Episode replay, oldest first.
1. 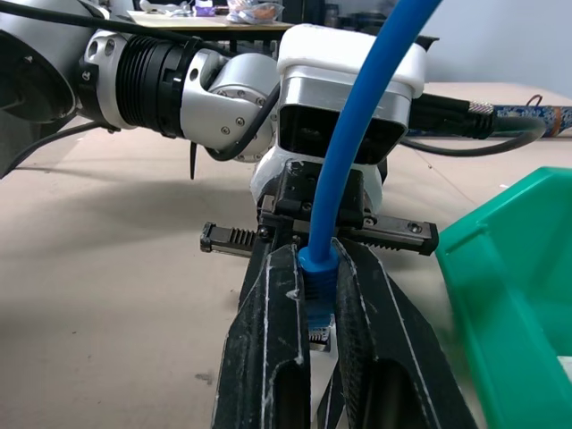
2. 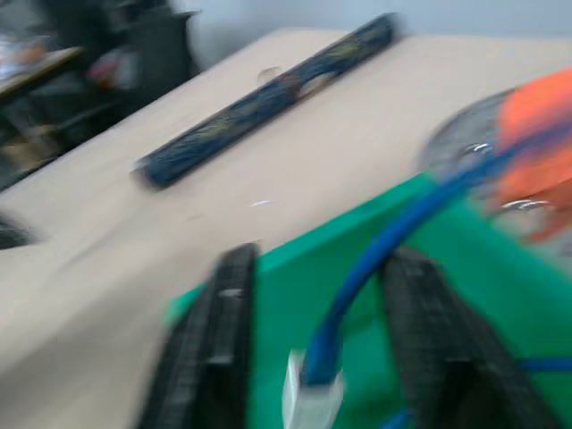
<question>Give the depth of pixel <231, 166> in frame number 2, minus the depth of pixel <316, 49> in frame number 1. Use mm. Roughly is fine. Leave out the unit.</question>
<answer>297</answer>
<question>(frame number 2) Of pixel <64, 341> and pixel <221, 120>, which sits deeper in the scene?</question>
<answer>pixel <221, 120></answer>
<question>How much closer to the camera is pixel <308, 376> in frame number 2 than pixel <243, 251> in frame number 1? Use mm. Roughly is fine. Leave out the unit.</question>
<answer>68</answer>
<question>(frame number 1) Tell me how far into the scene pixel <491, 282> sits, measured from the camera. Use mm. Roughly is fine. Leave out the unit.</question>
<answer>152</answer>
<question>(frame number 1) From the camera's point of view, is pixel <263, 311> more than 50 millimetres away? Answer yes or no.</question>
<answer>Yes</answer>
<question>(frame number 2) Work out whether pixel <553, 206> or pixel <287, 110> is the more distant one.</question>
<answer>pixel <287, 110></answer>
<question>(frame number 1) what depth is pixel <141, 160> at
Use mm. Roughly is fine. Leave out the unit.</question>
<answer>321</answer>
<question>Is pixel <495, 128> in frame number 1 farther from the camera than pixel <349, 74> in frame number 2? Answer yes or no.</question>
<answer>No</answer>
